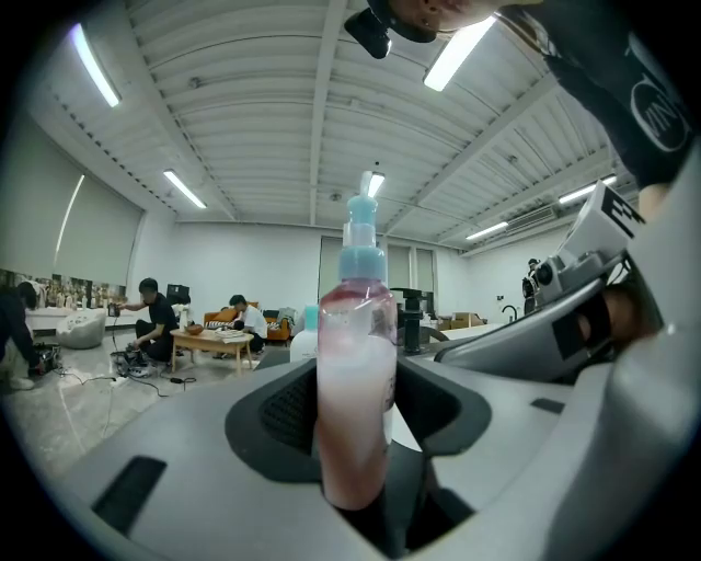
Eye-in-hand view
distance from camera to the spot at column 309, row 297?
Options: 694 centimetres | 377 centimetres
377 centimetres
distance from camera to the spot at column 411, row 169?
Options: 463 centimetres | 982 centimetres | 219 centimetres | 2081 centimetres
219 centimetres
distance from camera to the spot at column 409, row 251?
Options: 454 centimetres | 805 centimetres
454 centimetres
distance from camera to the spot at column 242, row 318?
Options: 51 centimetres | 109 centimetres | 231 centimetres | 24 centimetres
231 centimetres
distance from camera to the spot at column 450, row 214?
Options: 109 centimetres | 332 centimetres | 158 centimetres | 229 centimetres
332 centimetres
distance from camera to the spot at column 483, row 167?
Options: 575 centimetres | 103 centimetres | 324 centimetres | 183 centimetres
183 centimetres
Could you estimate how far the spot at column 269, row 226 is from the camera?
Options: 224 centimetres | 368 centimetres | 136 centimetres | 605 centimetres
368 centimetres
